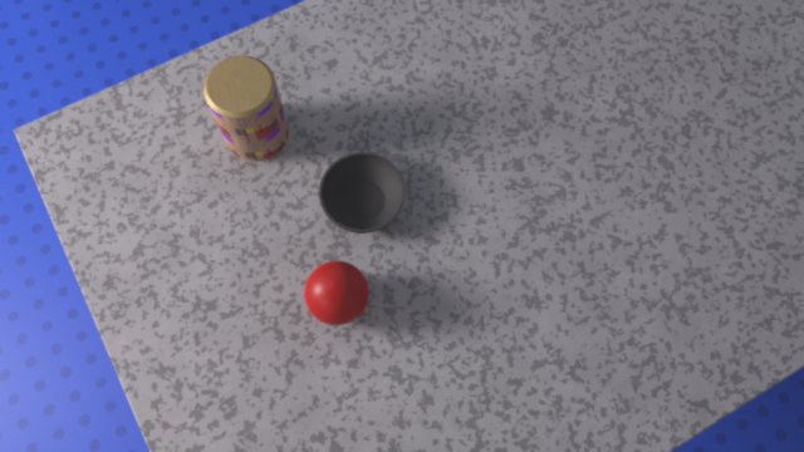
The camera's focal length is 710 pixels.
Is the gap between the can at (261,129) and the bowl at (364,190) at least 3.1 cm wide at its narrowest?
Yes.
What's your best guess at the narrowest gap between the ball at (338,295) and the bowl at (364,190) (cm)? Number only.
3.8
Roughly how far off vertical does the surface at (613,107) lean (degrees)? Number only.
90
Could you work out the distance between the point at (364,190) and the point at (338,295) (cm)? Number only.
15.5
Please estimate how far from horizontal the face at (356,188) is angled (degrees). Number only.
1
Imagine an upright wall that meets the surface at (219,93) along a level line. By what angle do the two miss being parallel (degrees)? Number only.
90
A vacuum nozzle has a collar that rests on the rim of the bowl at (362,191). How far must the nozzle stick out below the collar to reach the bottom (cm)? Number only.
2.6
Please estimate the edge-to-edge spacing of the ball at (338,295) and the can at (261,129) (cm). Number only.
15.4
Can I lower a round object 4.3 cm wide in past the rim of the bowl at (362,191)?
Yes.
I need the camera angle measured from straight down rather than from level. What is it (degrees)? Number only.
20
